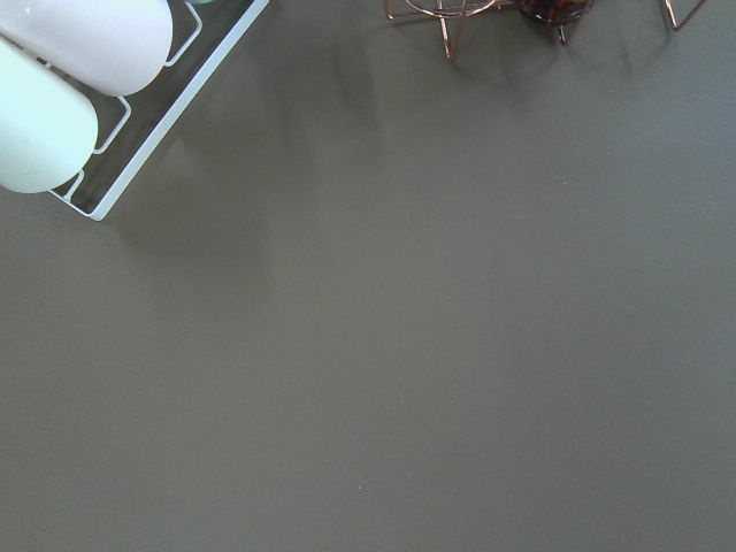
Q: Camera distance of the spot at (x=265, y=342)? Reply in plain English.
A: The camera is 39.0 cm from the spot at (x=265, y=342).
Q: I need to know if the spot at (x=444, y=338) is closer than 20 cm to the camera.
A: nope
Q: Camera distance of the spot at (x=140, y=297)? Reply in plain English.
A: I'd estimate 39.8 cm.
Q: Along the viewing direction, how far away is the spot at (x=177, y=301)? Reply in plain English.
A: Roughly 39.6 cm.
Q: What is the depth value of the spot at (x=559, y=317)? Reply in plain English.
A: Maybe 38.5 cm.
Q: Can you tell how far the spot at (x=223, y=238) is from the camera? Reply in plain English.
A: Its depth is about 40.3 cm.
